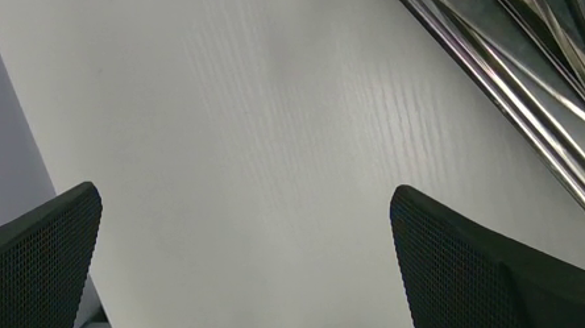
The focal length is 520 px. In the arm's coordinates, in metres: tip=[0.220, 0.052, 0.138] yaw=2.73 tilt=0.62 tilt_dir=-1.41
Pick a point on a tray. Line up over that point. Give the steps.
Tray: at (451, 4)
Spot straight below the gripper: (338, 86)
Gap right in the picture ≈ 0.049 m
Gap up in the picture ≈ 0.043 m
Picture right, in the arm's axes = (cos(yaw), sin(yaw)) = (cos(2.73), sin(2.73)) = (-0.916, 0.400)
Picture up, in the arm's axes = (-sin(yaw), cos(yaw)) = (-0.400, -0.916)
Move = gap right × picture right + gap up × picture up = 0.049 × (-0.916, 0.400) + 0.043 × (-0.400, -0.916) = (-0.062, -0.020) m
Target = tip + move = (0.220, 0.052) + (-0.062, -0.020) = (0.158, 0.032) m
Distance to move = √((-0.062)² + (-0.020)²) = 0.065 m
Lined up before the move (within 0.02 m)? 0.065 ≥ 0.02, so no
